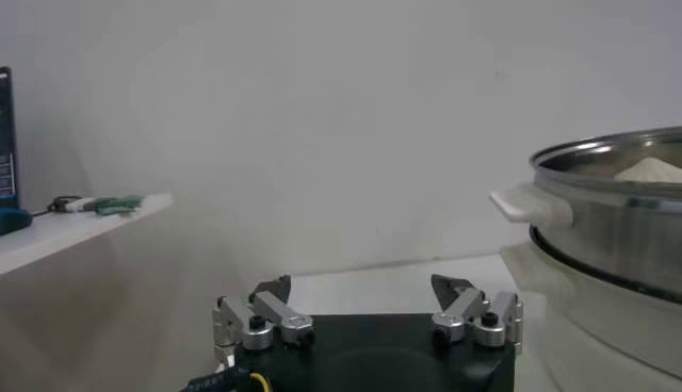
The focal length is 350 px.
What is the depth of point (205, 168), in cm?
66.1
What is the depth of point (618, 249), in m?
0.228
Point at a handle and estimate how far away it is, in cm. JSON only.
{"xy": [529, 206], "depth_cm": 27.4}
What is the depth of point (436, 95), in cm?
60.2
